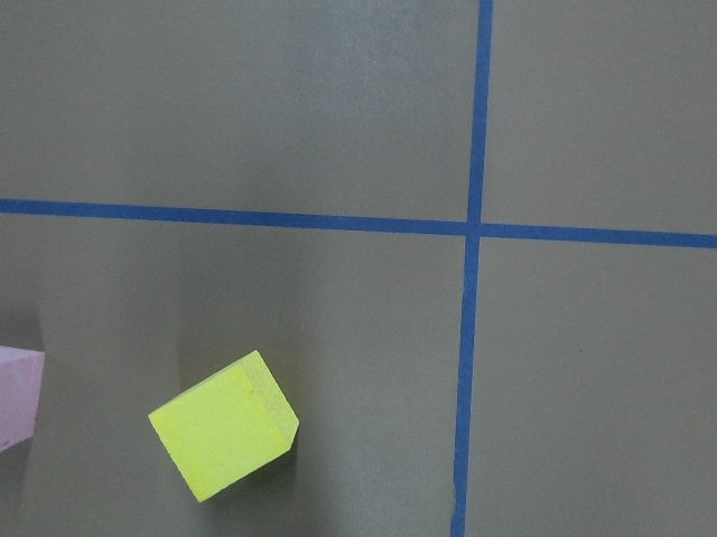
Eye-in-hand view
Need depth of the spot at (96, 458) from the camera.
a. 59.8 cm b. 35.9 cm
b
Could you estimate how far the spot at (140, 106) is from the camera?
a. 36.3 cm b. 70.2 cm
a
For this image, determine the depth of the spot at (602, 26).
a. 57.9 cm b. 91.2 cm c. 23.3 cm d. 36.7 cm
d
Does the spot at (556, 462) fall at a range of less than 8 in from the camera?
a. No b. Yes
a
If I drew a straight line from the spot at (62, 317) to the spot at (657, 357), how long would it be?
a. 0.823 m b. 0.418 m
b
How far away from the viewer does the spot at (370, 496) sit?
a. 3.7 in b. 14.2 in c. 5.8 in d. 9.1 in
b
